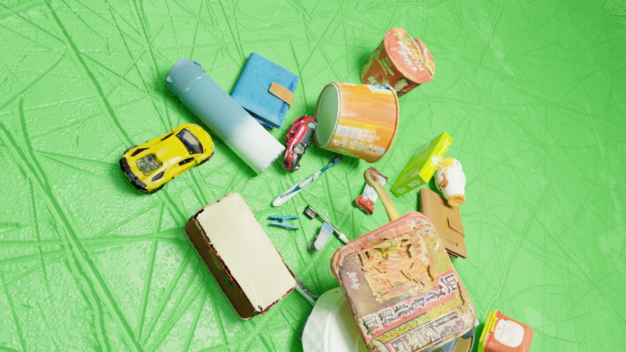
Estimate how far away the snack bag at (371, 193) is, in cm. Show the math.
Endpoints: (379, 172), (362, 211)
Actual size ~ 8.0 cm
Size in the image = sqrt((379 - 362)**2 + (211 - 172)**2) = 43 px
Focal length ~ 450 px
Depth = focal length * actual size / size in the image = 450 * 8.0 / 43 = 83.7 cm
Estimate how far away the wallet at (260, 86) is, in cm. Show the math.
Endpoints: (284, 68), (257, 121)
Actual size ~ 10.8 cm
Size in the image = sqrt((284 - 257)**2 + (121 - 68)**2) = 59 px
Depth = focal length * actual size / size in the image = 450 * 10.8 / 59 = 82.4 cm
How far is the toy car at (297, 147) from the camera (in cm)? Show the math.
Endpoints: (306, 115), (289, 171)
Actual size ~ 10.4 cm
Size in the image = sqrt((306 - 289)**2 + (171 - 115)**2) = 59 px
Depth = focal length * actual size / size in the image = 450 * 10.4 / 59 = 79.3 cm
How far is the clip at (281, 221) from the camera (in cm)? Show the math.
Endpoints: (268, 217), (297, 218)
Actual size ~ 4.9 cm
Size in the image = sqrt((297 - 268)**2 + (218 - 217)**2) = 29 px
Depth = focal length * actual size / size in the image = 450 * 4.9 / 29 = 76.0 cm
